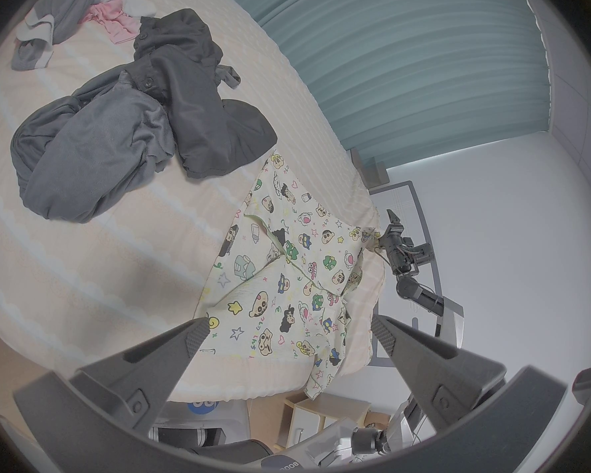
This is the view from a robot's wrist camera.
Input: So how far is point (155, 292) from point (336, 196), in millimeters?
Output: 766 mm
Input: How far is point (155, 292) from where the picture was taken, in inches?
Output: 6.6 in
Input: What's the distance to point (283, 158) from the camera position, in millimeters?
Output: 474 mm
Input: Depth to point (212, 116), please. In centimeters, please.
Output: 19.5 cm
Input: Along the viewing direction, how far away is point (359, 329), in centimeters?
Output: 71.4 cm
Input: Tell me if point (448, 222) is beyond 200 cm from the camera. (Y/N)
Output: N
